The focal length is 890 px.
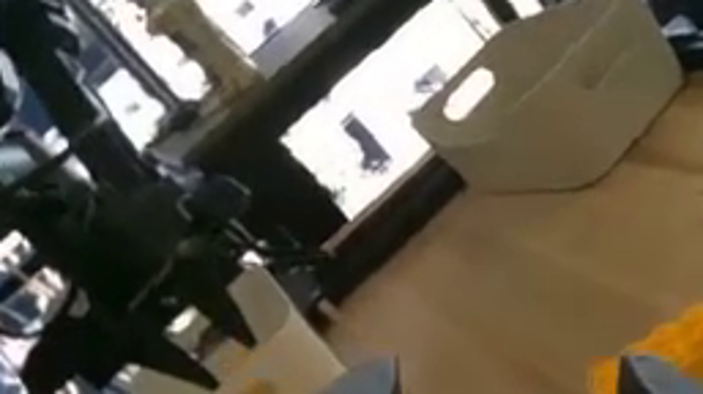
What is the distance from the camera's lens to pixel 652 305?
1.421ft

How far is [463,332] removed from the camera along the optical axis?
0.56 meters

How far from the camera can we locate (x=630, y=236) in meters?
0.50

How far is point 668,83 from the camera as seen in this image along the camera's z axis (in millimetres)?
606

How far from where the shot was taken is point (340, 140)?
1228 millimetres

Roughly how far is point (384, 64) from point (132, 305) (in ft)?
2.30

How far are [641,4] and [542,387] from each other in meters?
0.29

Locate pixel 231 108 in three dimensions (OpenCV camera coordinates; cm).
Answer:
(-15.2, -11.3, 117.4)

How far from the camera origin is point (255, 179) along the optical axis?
3.795 ft

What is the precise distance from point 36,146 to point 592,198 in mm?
349

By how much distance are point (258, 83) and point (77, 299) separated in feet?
2.23

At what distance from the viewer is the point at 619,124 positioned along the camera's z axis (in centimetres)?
59.1

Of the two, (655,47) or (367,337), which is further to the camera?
(367,337)

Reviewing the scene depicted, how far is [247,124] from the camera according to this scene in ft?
3.76

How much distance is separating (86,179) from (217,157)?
1.866 feet

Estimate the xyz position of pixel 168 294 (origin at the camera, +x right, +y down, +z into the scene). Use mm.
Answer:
(-117, 64, 587)

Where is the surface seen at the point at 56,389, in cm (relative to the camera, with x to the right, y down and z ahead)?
(-18.2, 12.0, 56.3)

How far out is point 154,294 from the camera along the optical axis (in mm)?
574

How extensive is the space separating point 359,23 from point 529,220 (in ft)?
2.00
